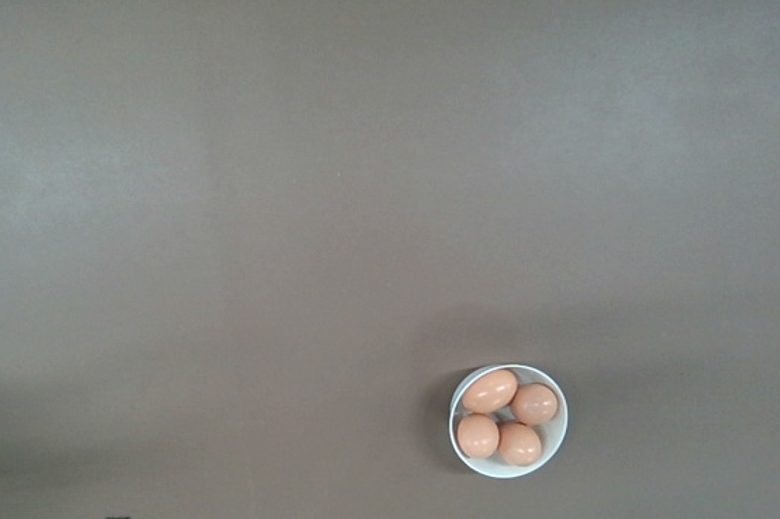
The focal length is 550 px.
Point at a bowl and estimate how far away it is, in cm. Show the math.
Location: (552, 431)
Opposite edges: (449, 421), (566, 421)
Apparent span = 566 - 449 = 117 px
Actual span ≈ 11.6 cm
Depth = focal length * actual span / apparent span = 550 * 11.6 / 117 = 54.5 cm
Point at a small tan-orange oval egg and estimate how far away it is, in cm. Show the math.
Location: (490, 393)
Opposite edges: (464, 406), (515, 380)
Apparent span = sqrt((515 - 464)^2 + (406 - 380)^2) = 57 px
Actual span ≈ 5.7 cm
Depth = focal length * actual span / apparent span = 550 * 5.7 / 57 = 55.0 cm
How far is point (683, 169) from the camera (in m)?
0.533
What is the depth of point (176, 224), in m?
0.533
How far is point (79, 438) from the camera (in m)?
0.576
